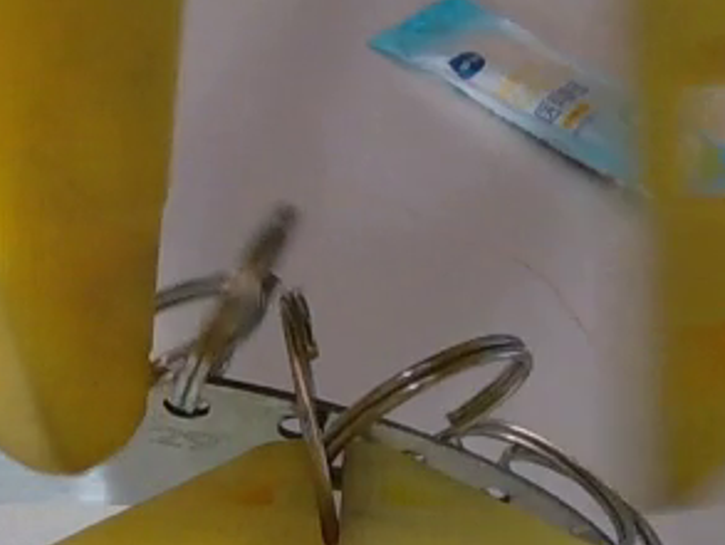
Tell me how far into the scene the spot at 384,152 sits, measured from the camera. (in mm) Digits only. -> 411
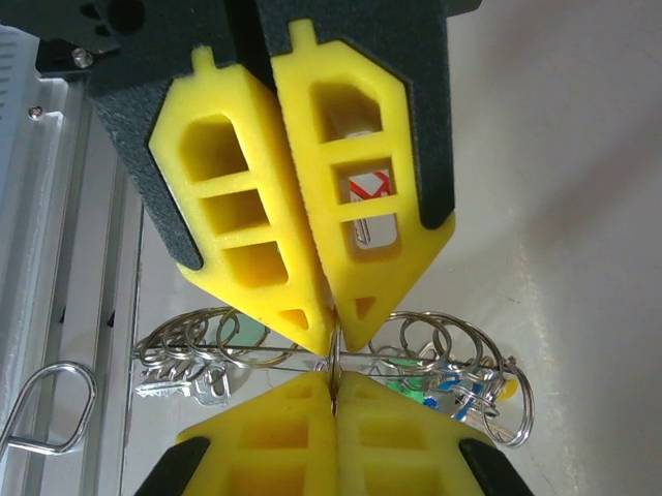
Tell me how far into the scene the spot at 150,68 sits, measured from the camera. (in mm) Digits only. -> 65
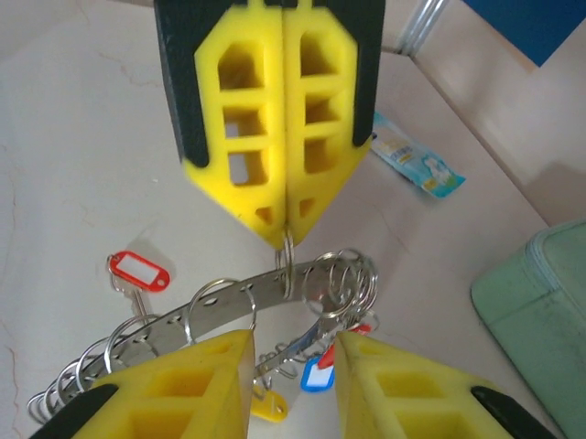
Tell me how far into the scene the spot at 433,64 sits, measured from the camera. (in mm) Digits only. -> 755
